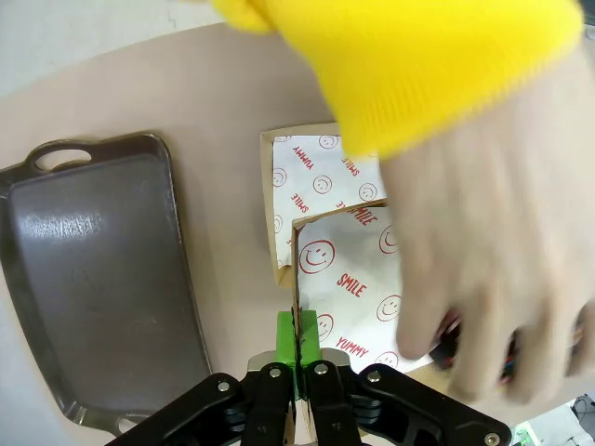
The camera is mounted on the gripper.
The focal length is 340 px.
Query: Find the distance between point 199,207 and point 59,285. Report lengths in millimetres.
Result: 222 millimetres
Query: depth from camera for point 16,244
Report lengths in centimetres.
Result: 33.5 centimetres
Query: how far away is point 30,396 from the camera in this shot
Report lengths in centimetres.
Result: 39.9 centimetres
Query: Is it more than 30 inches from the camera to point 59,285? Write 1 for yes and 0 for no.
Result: 0
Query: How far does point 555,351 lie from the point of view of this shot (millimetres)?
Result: 94 millimetres
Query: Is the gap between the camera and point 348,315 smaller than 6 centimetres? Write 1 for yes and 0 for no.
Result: 0
